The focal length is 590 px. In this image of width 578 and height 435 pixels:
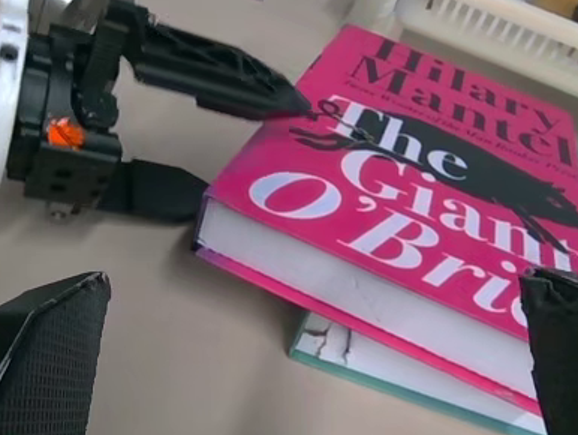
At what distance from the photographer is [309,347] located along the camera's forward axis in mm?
241

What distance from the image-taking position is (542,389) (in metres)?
0.093

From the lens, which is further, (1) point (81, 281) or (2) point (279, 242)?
(2) point (279, 242)

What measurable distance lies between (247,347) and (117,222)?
0.085 m

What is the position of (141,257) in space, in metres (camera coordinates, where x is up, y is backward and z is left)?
(-0.018, -0.257, 0.065)

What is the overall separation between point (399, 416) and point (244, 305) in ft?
0.256

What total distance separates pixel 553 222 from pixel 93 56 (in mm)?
208

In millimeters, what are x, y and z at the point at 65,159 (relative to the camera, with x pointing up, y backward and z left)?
(20, -202, 78)

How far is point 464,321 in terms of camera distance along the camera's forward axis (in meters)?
0.211

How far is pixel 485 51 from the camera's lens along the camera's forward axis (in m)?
0.447

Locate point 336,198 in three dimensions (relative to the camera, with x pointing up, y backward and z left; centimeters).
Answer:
(0.7, -23.6, -1.8)

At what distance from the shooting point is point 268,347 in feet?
0.798

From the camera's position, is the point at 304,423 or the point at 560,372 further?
the point at 304,423

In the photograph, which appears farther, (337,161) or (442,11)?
(442,11)

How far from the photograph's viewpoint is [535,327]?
0.097 m

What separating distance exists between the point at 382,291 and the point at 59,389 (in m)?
0.152

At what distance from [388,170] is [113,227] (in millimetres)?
126

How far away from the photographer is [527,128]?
1.135 feet

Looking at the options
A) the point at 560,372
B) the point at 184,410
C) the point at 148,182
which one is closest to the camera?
the point at 560,372

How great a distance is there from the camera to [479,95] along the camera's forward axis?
36.1 cm

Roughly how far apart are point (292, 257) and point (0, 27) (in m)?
0.128

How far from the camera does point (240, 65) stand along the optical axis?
0.732ft

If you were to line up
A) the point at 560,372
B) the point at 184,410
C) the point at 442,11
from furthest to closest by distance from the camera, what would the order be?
the point at 442,11 > the point at 184,410 > the point at 560,372
